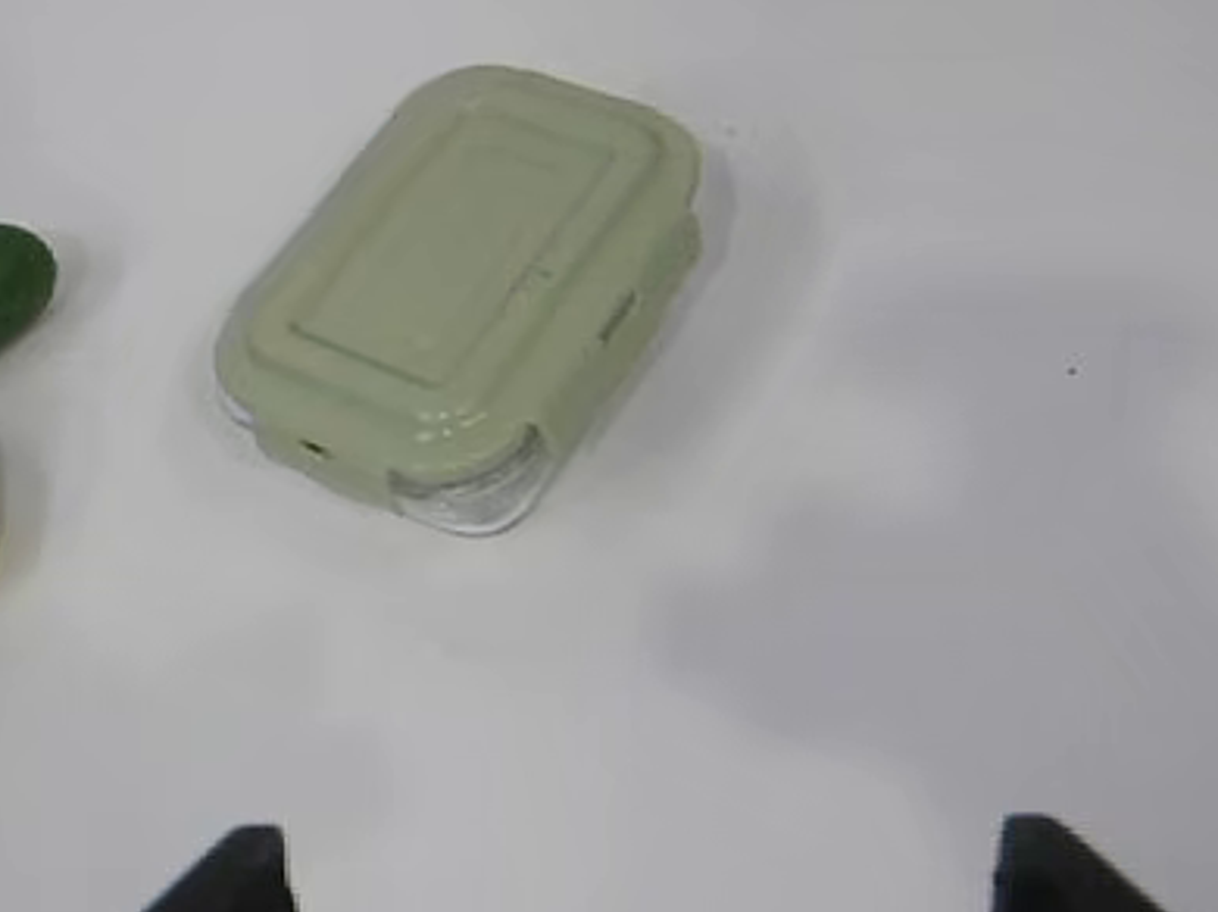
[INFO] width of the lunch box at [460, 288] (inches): 6
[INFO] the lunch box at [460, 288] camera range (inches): 16
